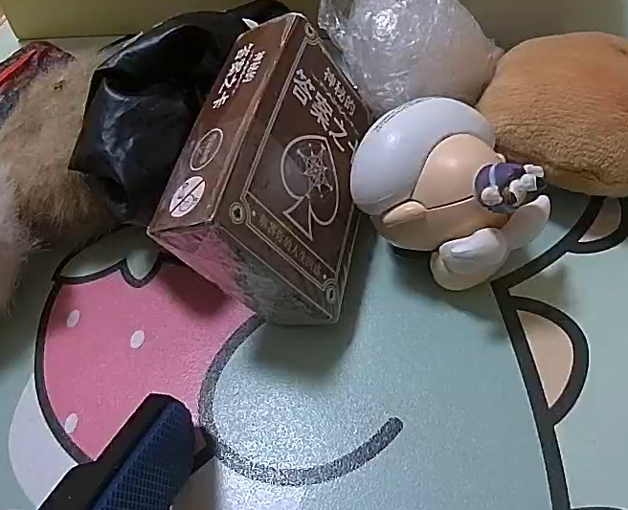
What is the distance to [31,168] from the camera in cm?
13.9

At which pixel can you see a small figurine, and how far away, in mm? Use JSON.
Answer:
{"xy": [442, 187], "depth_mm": 111}

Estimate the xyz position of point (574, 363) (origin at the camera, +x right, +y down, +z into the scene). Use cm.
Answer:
(5.4, 2.3, 11.4)

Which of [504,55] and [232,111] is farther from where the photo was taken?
[504,55]

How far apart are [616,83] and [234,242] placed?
0.300 feet

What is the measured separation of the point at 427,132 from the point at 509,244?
28 millimetres

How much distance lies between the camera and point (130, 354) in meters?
0.135

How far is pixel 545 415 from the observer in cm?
10.9

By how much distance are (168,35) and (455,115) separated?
0.218 ft

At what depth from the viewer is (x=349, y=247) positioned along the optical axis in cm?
12.9

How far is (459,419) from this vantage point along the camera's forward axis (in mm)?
113

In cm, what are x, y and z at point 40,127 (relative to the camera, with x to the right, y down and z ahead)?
(-7.6, -3.3, 14.7)

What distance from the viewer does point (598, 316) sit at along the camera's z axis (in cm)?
11.9

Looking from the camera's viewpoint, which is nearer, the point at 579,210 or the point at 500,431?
the point at 500,431

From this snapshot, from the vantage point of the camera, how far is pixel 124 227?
0.159 meters

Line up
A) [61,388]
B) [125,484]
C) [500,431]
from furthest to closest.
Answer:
[61,388]
[500,431]
[125,484]

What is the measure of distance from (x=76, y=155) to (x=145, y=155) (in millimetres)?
21

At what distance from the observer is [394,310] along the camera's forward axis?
13.0 centimetres

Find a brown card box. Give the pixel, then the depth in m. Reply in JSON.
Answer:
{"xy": [270, 167], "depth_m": 0.109}

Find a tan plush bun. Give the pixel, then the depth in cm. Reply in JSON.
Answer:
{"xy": [586, 129], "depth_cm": 11.6}
